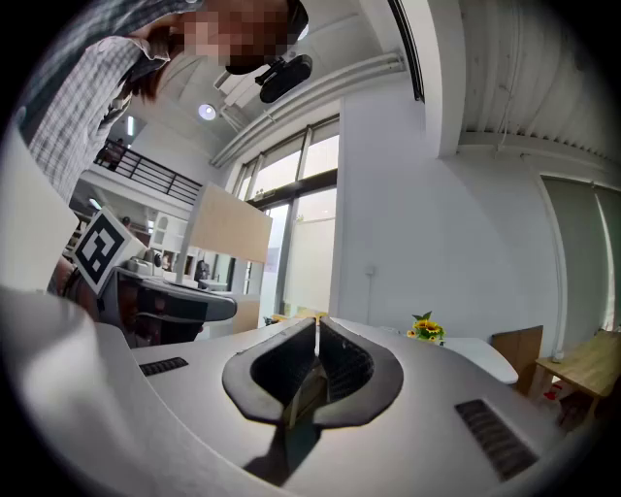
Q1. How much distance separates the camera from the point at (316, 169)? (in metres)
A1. about 2.440 metres

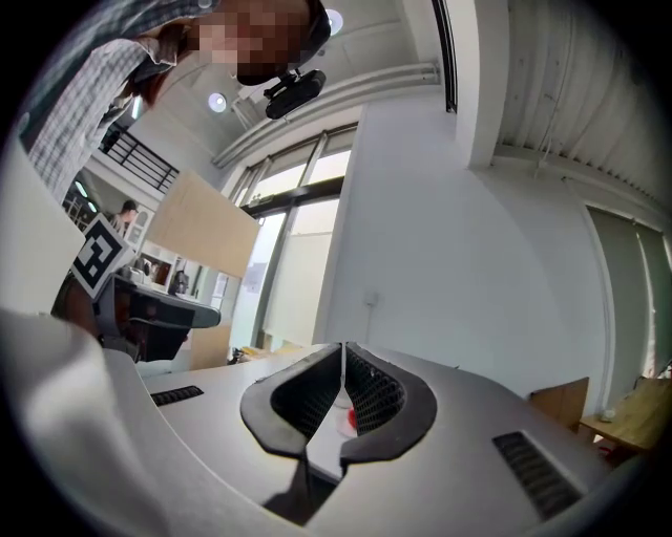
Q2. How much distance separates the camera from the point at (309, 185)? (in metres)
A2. about 2.079 metres

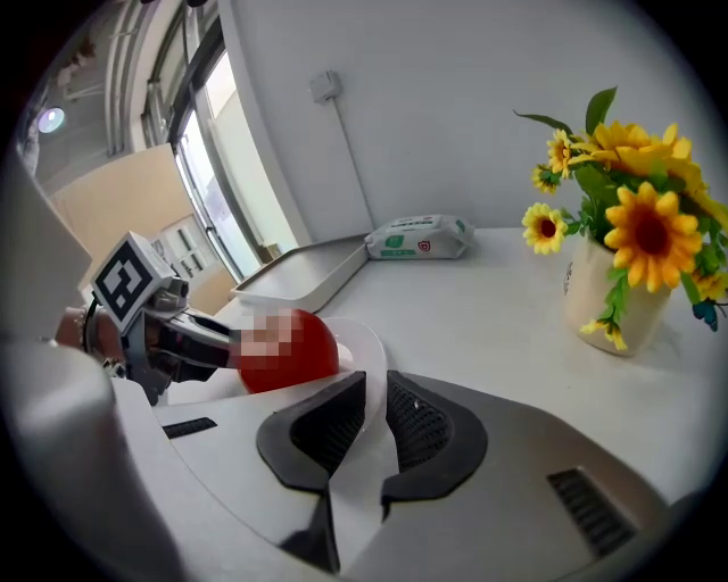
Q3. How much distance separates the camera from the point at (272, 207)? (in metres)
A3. about 1.095 metres

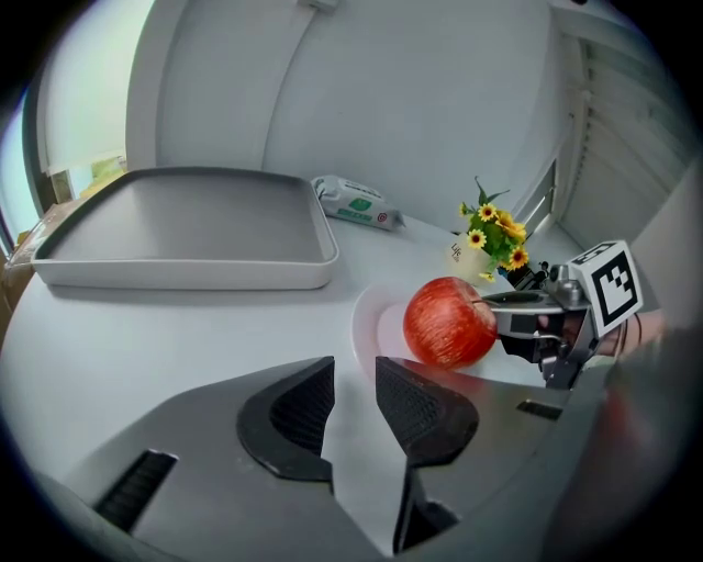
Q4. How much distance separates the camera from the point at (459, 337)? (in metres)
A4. about 0.100 metres

